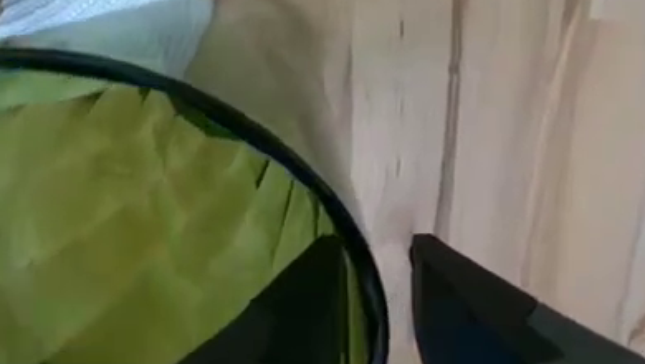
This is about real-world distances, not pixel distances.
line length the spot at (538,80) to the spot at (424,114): 4.6 cm
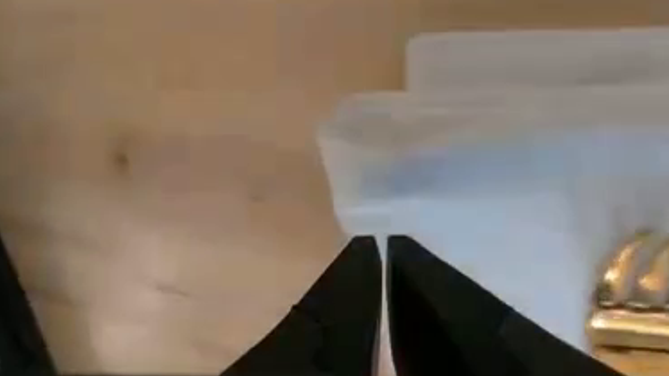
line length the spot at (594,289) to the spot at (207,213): 10.2 cm
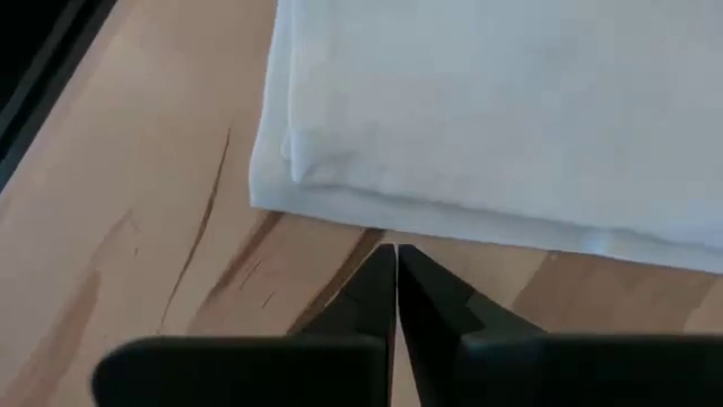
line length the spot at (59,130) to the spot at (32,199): 2.9 cm
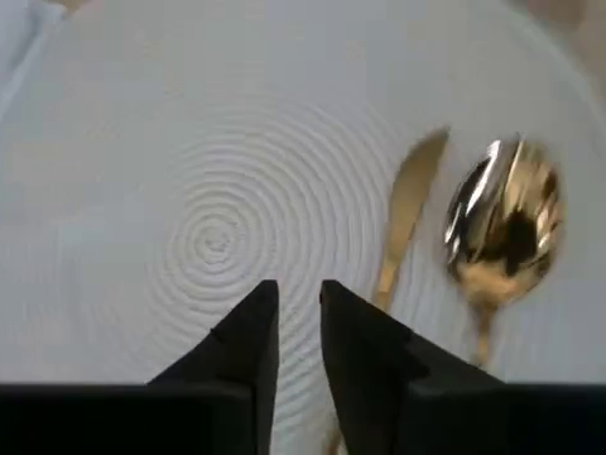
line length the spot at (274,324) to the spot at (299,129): 14.8 cm
